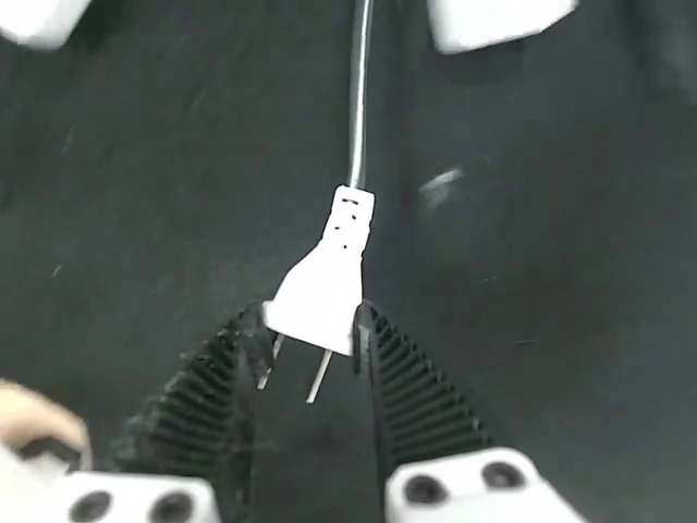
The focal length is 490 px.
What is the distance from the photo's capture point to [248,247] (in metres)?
0.164

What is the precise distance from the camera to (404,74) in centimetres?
15.4

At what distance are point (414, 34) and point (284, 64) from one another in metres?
0.040

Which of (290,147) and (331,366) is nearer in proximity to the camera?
(290,147)

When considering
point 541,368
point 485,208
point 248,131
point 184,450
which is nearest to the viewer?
point 184,450

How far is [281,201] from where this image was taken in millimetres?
161

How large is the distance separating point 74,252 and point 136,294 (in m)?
0.023

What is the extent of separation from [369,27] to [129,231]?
97 millimetres

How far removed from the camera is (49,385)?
0.170 m

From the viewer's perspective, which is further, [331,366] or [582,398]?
[582,398]

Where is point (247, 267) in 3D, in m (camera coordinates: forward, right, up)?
(0.166, -0.032, -0.004)

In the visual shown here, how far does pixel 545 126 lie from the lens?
168mm

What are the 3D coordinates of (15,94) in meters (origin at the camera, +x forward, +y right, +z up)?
(0.138, -0.091, 0.045)

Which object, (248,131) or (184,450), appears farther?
(248,131)

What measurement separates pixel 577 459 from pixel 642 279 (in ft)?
0.292

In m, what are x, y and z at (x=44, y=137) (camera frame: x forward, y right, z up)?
(0.143, -0.086, 0.034)

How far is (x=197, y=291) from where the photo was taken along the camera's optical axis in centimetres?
16.7

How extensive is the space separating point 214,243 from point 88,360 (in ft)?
0.197

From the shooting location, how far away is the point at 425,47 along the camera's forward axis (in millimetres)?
152

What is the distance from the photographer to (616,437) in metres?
0.226

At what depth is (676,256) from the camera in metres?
0.196

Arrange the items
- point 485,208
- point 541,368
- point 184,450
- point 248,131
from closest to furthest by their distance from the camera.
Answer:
point 184,450, point 248,131, point 485,208, point 541,368

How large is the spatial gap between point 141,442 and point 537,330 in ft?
0.520
